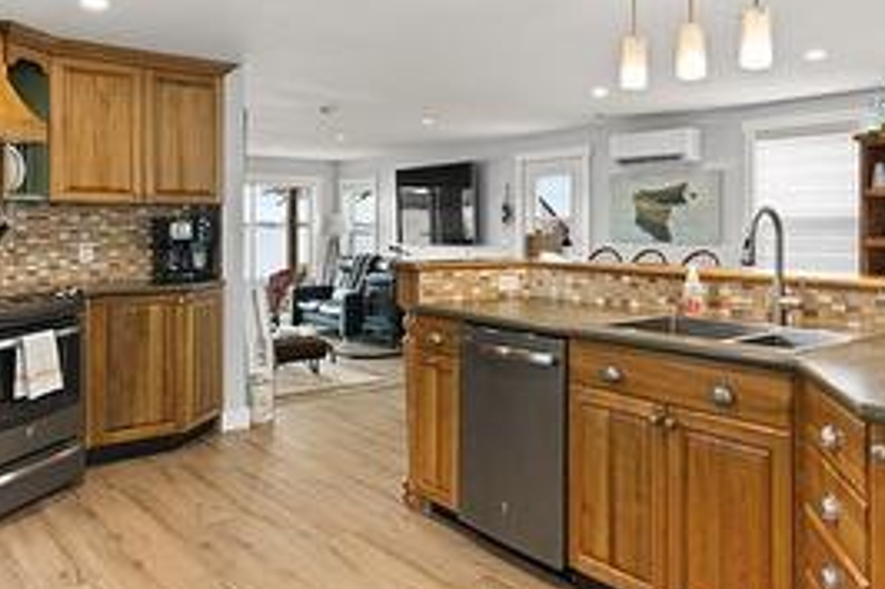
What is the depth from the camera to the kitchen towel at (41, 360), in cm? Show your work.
Opposite edges: (37, 331), (37, 399)
Physical span across the line of sight ≈ 31.1 cm
Span in the image = 399 − 331 = 68 px
Focal length ≈ 790 px
Depth = focal length × physical span / span in the image = 790 × 31.1 / 68 = 361.3 cm
